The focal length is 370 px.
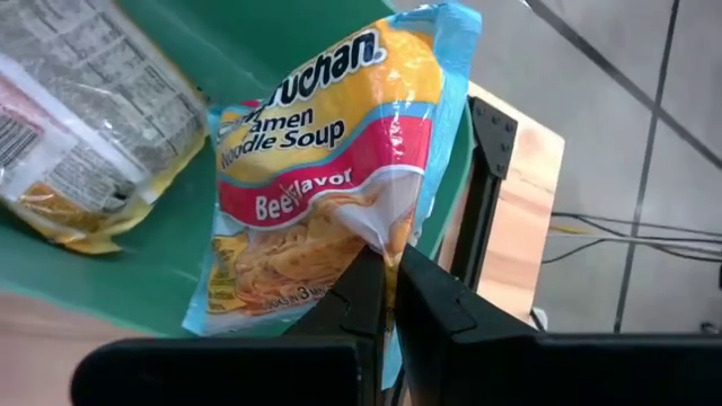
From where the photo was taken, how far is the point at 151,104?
200mm

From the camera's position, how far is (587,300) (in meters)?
1.93

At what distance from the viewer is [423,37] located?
0.11 m

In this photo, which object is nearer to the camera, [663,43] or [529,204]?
[529,204]

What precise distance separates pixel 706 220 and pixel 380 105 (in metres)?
3.51

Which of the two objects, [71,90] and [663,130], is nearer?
[71,90]

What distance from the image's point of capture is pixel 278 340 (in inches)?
1.44

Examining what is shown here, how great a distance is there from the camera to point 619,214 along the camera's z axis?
2.08m

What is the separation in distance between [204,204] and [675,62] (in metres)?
3.15

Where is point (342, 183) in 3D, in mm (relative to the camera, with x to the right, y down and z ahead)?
(-5, -5, 105)

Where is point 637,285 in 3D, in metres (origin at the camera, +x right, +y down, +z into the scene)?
(1.659, 0.509, 2.162)

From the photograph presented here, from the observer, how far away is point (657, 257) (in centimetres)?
225.9

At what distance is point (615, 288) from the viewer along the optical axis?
2054 mm

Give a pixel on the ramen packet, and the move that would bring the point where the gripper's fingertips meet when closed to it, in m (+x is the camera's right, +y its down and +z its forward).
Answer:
[327, 169], offset (-0.020, -0.028, -0.001)

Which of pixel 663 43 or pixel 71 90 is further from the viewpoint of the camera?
pixel 663 43

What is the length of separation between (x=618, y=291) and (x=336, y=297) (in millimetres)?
2534

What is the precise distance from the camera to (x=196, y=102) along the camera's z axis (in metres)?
0.22

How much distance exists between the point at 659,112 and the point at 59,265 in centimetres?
297.3
